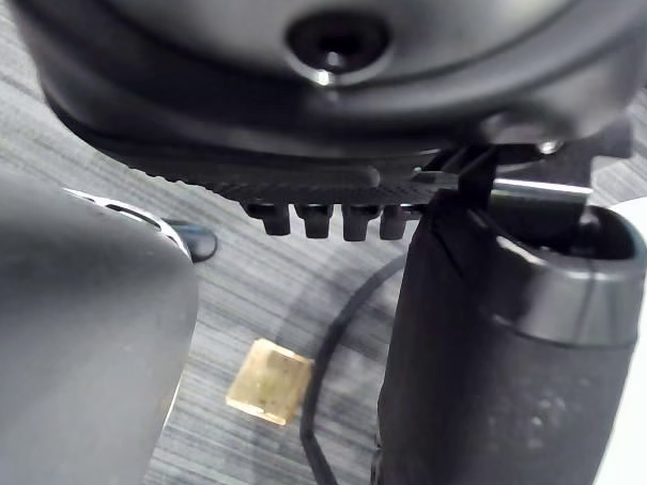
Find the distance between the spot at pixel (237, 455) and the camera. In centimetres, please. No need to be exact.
~56 cm.
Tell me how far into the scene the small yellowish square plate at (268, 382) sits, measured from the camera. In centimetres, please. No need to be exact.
~58 cm.
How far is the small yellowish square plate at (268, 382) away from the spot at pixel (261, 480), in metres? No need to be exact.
~0.17 m.
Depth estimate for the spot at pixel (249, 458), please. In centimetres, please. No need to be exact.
~56 cm.
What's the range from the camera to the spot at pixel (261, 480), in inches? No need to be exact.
~22 in.
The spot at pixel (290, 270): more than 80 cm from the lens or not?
No.
